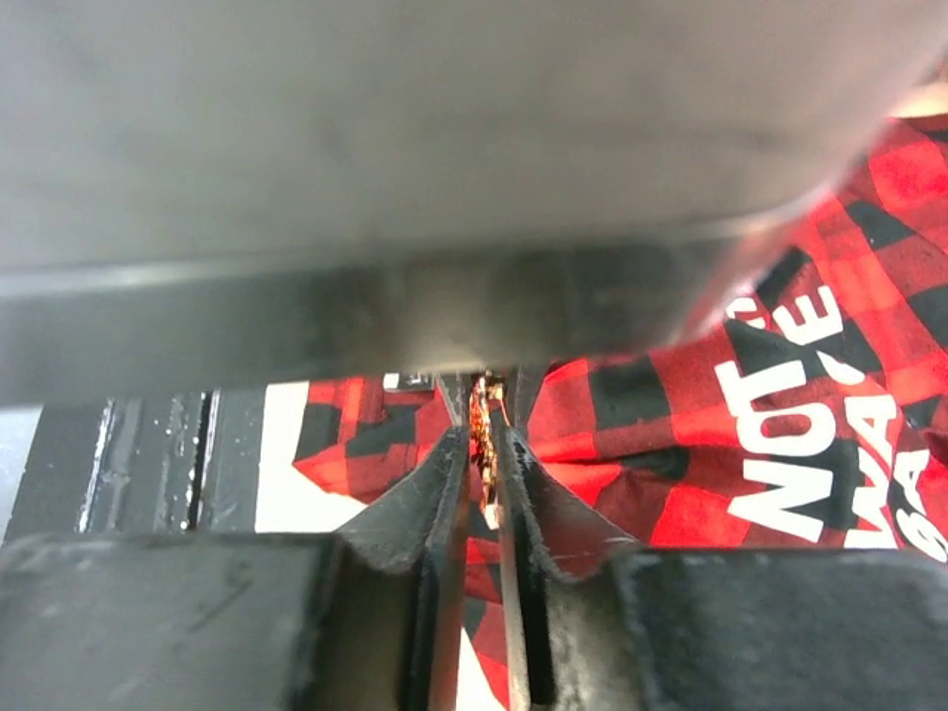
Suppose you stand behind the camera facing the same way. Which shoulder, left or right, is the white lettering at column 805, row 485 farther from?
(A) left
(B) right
A
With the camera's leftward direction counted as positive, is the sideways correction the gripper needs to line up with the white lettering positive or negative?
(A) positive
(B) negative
B
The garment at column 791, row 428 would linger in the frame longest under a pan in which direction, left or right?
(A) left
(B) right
B
